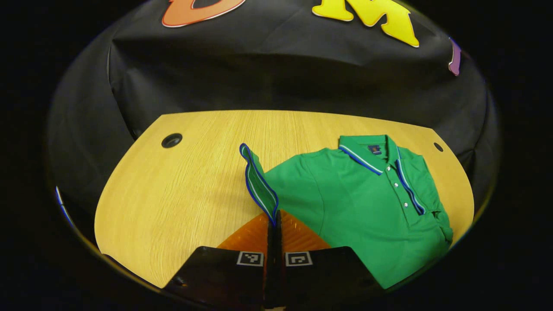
Query: Checking: how far is the spot at (322,250) from my camera right now? (Unit: centimeters)
Result: 5.5
